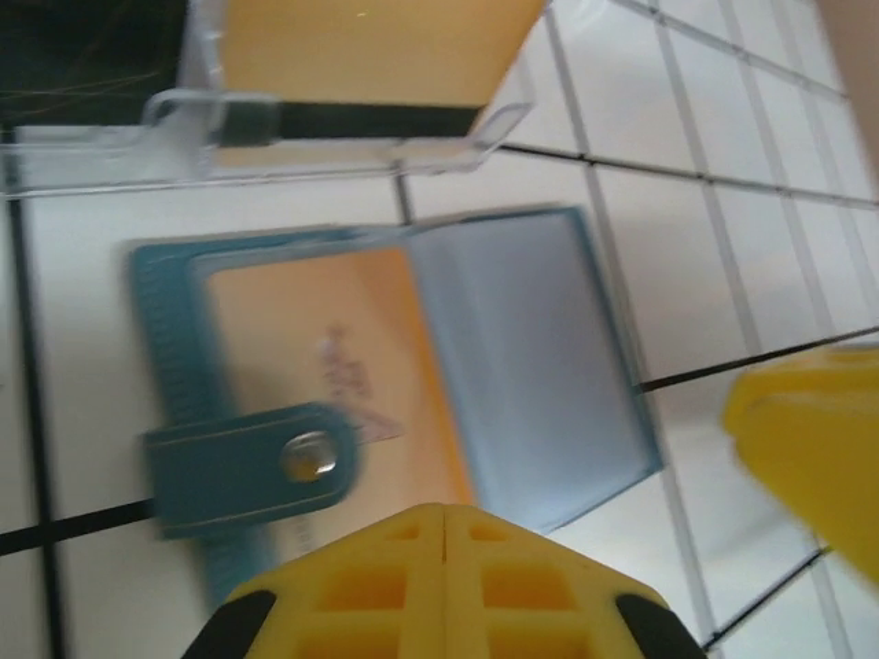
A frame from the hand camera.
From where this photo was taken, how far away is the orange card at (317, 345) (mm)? about 135 millimetres
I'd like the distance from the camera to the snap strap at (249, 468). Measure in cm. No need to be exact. about 10 centimetres
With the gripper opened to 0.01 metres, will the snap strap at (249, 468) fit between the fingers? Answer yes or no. no
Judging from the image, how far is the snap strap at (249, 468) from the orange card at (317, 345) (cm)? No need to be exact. about 4 centimetres
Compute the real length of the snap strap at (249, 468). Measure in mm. about 41 millimetres
